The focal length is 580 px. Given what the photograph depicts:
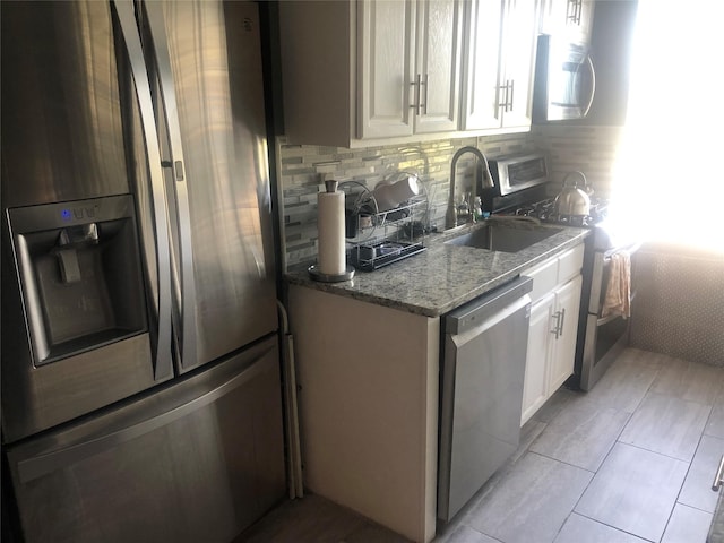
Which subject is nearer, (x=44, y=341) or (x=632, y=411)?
(x=44, y=341)

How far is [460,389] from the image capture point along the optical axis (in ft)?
6.48

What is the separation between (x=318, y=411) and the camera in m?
2.25

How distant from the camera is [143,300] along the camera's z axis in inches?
62.4

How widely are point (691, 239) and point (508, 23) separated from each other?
1832 mm

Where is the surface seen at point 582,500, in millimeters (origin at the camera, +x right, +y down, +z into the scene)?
(876, 912, 2307)

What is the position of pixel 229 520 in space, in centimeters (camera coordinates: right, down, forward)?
(-47, 87, 203)

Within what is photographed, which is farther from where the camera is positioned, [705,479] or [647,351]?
[647,351]

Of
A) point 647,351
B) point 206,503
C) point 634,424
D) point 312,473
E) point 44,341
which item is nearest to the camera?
point 44,341

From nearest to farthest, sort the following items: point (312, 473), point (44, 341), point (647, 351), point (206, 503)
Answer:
point (44, 341) < point (206, 503) < point (312, 473) < point (647, 351)

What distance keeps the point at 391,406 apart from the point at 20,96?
141 centimetres

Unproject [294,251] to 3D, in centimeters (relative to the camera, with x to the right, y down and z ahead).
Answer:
(-26, -8, 223)

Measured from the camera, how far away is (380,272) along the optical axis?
2197 millimetres

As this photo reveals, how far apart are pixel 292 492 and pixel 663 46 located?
3139 mm

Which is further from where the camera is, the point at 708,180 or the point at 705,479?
the point at 708,180

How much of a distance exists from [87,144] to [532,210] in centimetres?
255

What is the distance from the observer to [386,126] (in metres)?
1.99

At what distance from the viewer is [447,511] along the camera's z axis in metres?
2.09

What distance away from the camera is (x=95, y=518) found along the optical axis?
62.4 inches

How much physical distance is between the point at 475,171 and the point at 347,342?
1.62m

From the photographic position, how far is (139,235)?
1.54m

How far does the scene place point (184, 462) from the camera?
1805mm

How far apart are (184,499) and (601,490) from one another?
1.64 meters
